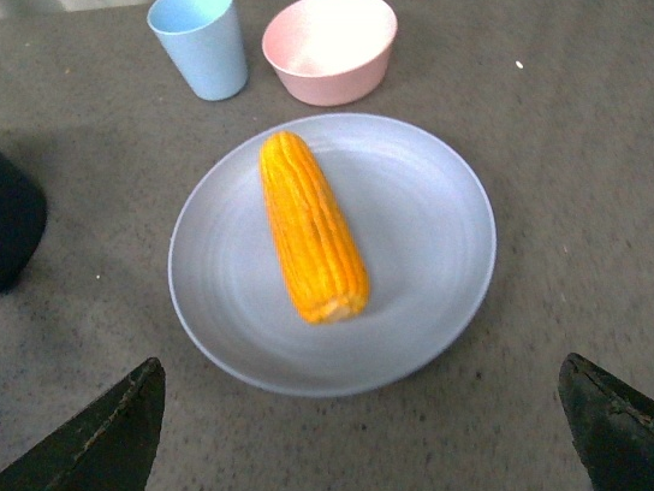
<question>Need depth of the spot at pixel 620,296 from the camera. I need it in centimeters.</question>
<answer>Looks like 30.4cm.</answer>
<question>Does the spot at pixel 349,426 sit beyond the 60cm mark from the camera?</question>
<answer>no</answer>
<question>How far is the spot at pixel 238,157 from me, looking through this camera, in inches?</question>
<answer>I'd say 15.1in.</answer>
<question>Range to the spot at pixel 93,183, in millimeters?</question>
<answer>About 435mm.</answer>
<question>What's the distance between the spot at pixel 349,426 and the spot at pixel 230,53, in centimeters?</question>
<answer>They're about 33.3cm apart.</answer>
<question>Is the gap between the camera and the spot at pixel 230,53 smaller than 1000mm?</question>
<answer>yes</answer>
